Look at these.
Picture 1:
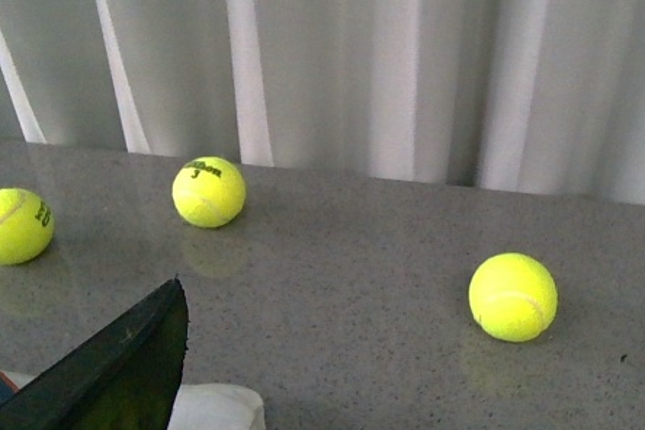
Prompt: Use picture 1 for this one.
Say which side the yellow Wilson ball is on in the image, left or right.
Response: left

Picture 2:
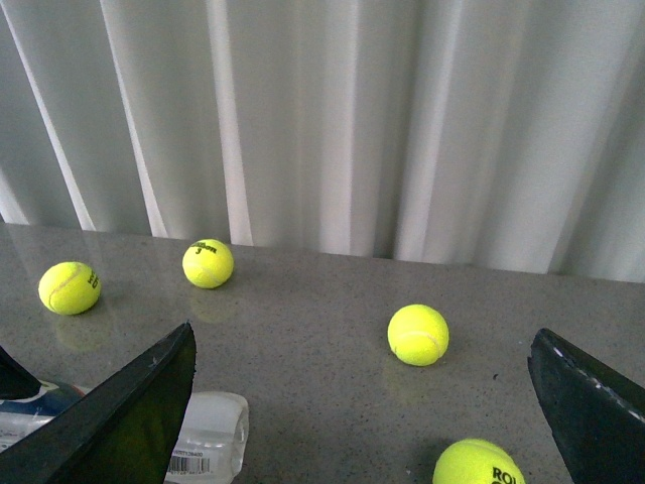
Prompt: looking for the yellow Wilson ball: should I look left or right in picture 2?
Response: left

